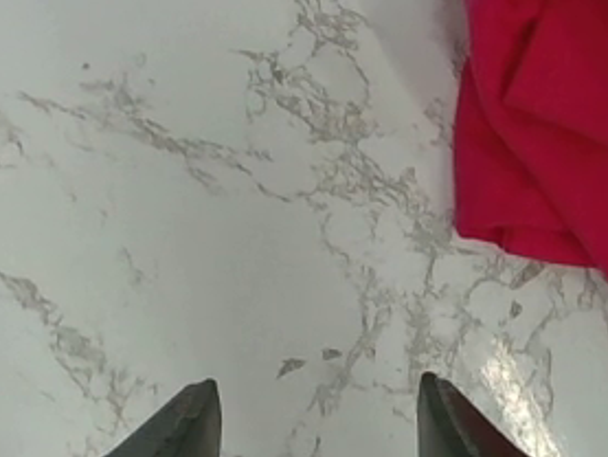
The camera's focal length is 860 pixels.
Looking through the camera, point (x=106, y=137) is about 0.41 meters away.
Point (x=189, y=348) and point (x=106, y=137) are 0.11 meters apart.
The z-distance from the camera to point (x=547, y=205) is 0.39 meters.
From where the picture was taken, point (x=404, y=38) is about 0.43 meters away.
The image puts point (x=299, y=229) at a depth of 0.41 meters.
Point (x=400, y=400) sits 0.40 meters from the camera.
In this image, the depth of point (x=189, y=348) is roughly 0.40 meters.
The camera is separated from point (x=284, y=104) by 0.42 meters.
